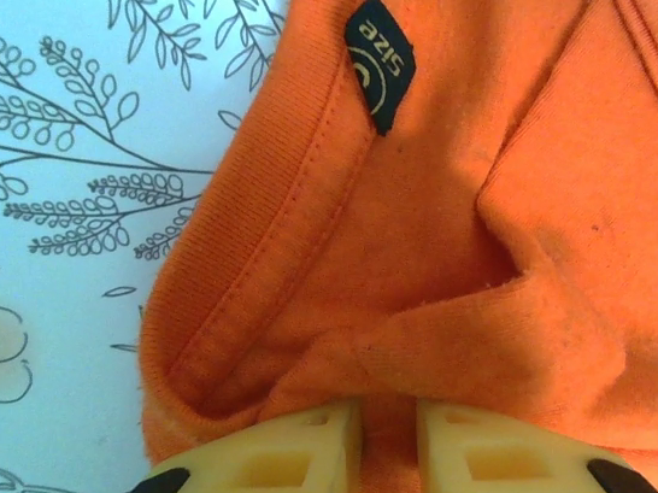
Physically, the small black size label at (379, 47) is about 0.018 m in length.
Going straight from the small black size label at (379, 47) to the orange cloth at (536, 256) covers 0.048 m.
